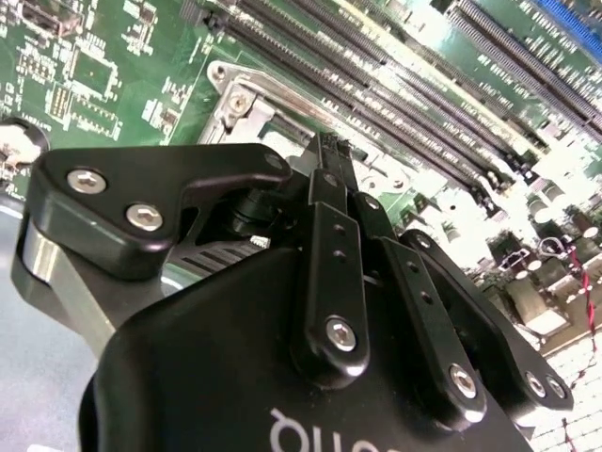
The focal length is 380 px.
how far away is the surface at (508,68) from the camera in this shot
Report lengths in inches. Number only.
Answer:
5.7
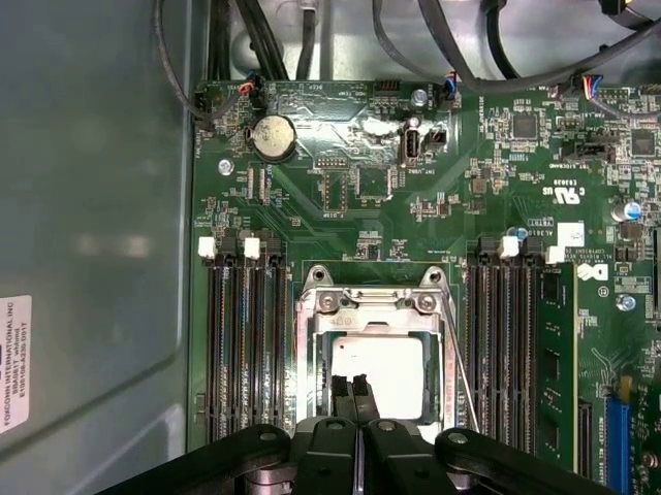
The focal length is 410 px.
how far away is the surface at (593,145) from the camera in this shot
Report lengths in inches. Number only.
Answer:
7.5
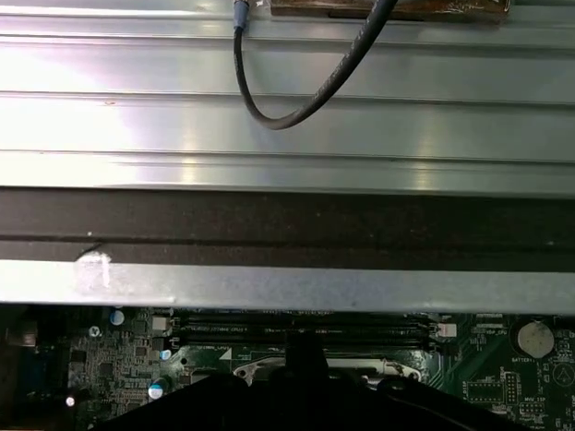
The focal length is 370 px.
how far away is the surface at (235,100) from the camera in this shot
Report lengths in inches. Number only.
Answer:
9.8
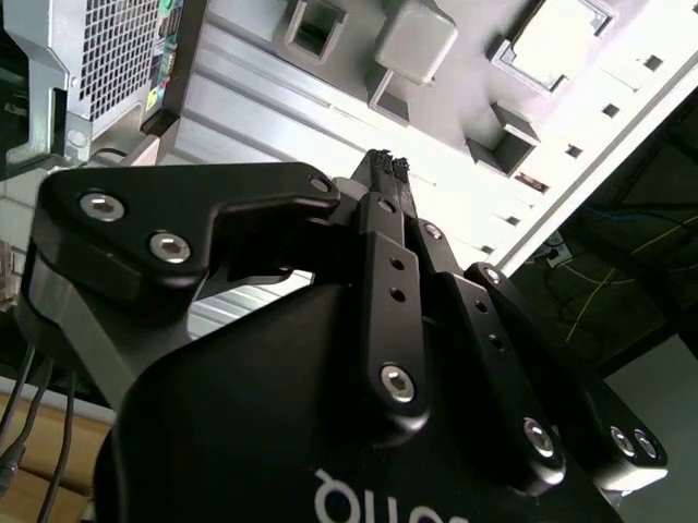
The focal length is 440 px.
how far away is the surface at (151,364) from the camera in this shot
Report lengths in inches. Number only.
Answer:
2.7
